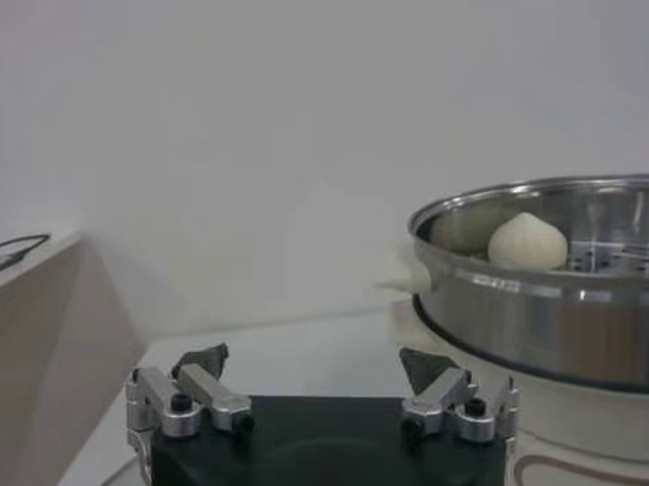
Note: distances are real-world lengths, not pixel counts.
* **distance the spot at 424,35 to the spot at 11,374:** 843 mm
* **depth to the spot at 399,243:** 683 mm
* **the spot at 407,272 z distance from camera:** 367 mm
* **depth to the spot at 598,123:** 653 mm
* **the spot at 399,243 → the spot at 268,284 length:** 209 mm
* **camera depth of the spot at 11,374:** 719 mm
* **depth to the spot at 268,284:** 694 mm
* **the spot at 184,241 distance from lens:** 676 mm
